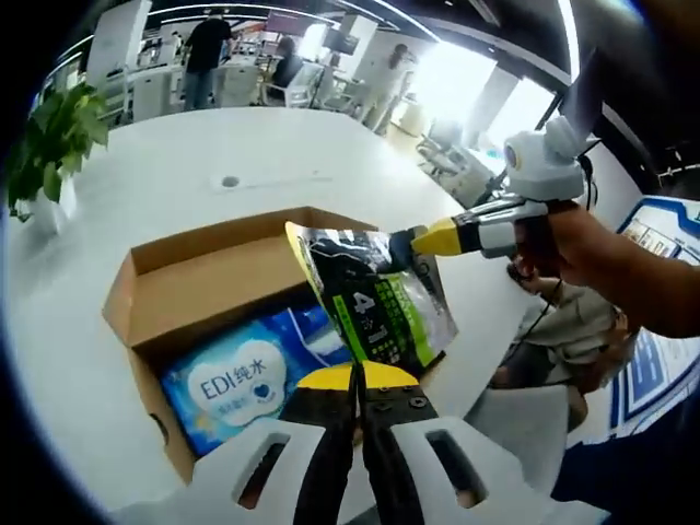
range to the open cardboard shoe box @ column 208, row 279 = 0.23 m
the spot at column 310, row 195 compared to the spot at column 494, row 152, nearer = the spot at column 310, row 195
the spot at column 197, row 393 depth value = 0.16 m
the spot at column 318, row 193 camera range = 0.49 m
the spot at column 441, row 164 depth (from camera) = 2.31 m
